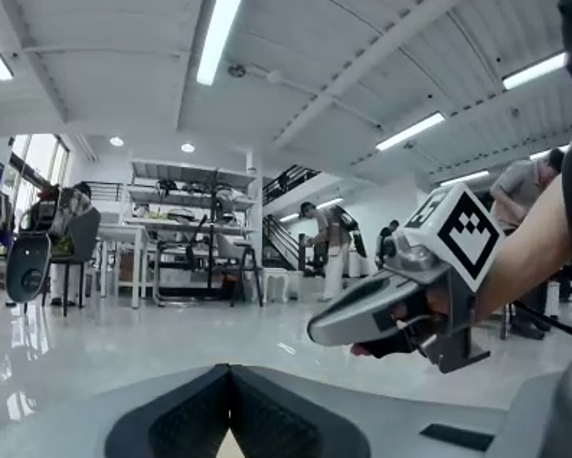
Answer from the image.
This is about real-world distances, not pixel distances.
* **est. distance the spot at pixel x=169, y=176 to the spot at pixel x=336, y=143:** 3.25 metres
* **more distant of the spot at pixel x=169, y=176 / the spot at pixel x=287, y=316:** The spot at pixel x=169, y=176
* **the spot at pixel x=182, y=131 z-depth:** 3.44 metres
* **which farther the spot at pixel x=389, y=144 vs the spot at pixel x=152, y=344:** The spot at pixel x=389, y=144
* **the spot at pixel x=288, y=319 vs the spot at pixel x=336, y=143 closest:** The spot at pixel x=288, y=319
